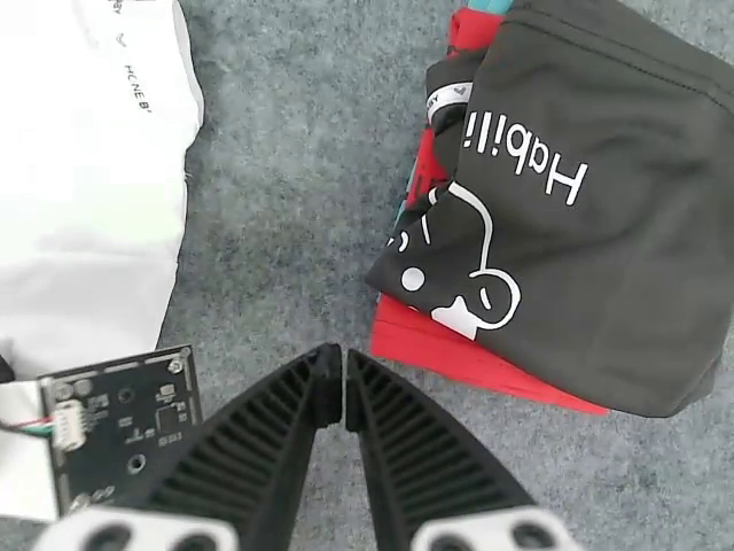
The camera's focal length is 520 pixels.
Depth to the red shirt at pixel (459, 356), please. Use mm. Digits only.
239

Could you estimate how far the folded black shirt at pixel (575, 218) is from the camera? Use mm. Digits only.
232

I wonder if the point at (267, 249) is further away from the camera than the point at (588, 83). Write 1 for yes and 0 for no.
1

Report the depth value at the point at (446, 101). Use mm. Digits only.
234

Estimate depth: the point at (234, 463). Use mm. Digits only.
90

